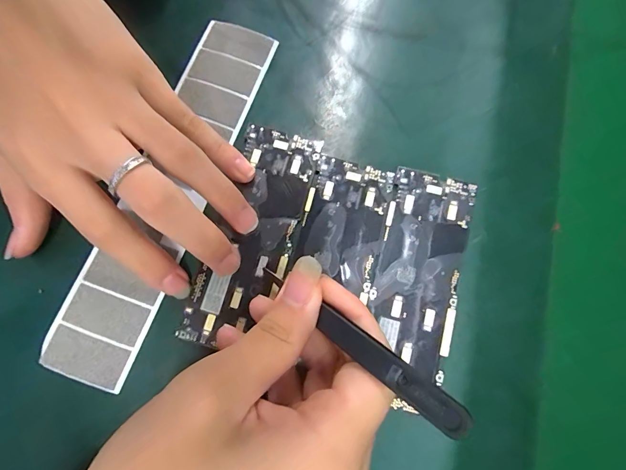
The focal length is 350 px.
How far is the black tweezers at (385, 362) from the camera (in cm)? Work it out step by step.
Opposite edges: (319, 312), (467, 431)
Physical size parallel to the image plane ≈ 7.8 cm
Apparent size = √((467 − 319)² + (431 − 312)²) = 190 px
Distance from the camera = focal length × physical size / apparent size = 350 × 7.8 / 190 = 14.4 cm
